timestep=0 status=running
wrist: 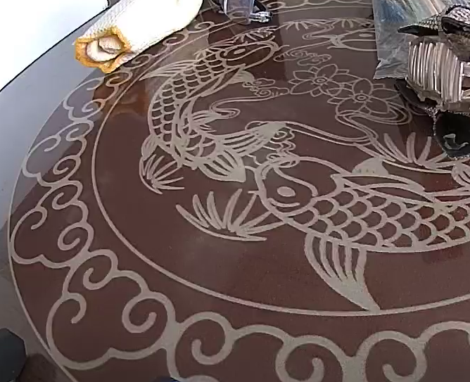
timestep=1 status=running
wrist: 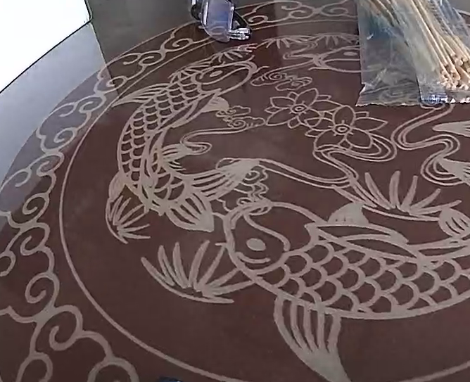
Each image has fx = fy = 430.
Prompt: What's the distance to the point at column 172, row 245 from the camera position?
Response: 6.3 in.

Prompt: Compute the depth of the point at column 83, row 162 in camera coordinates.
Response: 8.6 in.

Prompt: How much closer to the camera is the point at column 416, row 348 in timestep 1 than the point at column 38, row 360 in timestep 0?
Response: 1.2 in.

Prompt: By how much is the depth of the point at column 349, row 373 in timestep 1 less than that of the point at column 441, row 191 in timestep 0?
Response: 1.5 in.

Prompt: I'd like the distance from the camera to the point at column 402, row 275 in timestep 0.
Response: 5.0 in.

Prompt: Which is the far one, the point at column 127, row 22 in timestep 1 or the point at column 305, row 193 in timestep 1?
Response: The point at column 127, row 22 in timestep 1.

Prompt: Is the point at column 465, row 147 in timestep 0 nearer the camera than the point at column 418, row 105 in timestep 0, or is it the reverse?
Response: The point at column 465, row 147 in timestep 0.

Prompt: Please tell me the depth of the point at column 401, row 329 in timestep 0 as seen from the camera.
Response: 4.5 in.

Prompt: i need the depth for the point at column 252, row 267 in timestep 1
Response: 5.7 in.

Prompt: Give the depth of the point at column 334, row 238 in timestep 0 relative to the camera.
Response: 5.6 in.

